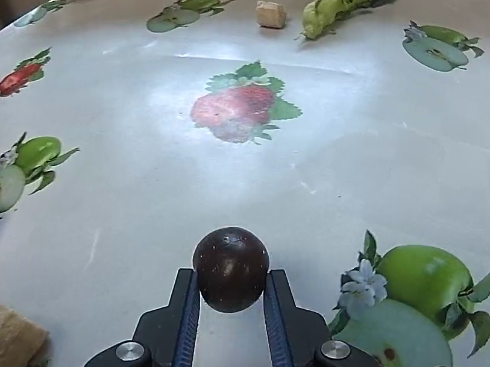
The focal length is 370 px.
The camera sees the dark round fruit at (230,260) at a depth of 11.4 centimetres.
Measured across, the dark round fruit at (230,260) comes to 2.4 centimetres.
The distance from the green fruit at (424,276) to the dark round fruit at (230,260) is 10.0 centimetres.
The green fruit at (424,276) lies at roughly 15.2 centimetres from the camera.
